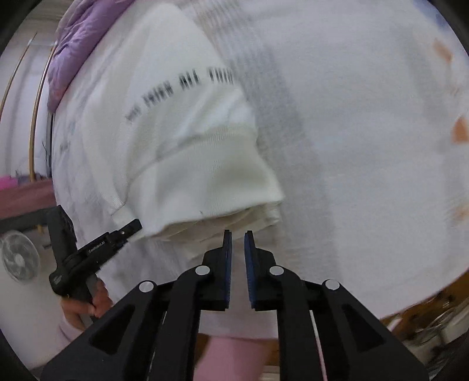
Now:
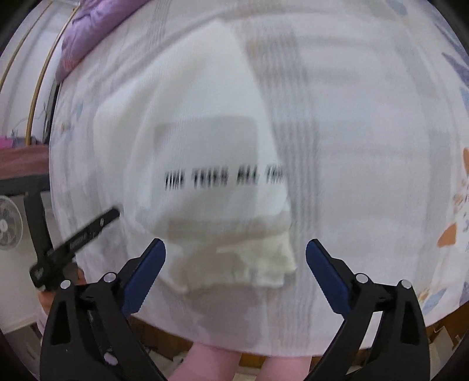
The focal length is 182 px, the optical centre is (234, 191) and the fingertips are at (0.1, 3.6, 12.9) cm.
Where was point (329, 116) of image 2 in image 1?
[279, 38]
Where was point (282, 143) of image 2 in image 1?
[242, 71]
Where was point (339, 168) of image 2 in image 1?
[303, 76]
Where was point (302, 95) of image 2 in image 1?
[251, 32]
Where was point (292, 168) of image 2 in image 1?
[256, 87]
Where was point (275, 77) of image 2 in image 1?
[225, 28]
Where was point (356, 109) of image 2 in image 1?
[303, 29]
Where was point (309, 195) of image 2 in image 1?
[281, 105]
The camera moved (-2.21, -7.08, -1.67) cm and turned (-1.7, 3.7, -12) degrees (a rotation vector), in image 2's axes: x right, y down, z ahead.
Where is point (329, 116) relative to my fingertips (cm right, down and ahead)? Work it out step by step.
In image 1: (279, 38)
Lens distortion: too large to triangulate
Depth by eye ≈ 14.0 cm
Right of the camera ≈ 8.7 cm
Down from the camera ≈ -6.9 cm
From the fingertips = (right, down, depth) − fingertips = (8.7, -6.9, 14.0) − (0.1, 3.6, 12.9) = (8.6, -10.5, 1.1) cm
If I closed now, would that point be between the fingertips? no
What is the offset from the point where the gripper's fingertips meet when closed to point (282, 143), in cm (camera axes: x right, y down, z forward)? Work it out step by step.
In image 1: (242, 71)
Lens distortion: too large to triangulate
Depth by eye ≈ 15.8 cm
Right of the camera ≈ 4.4 cm
Down from the camera ≈ -4.4 cm
From the fingertips = (right, down, depth) − fingertips = (4.4, -4.4, 15.8) − (0.1, 3.6, 12.9) = (4.3, -8.0, 2.9) cm
If I closed now, would that point be between the fingertips? no
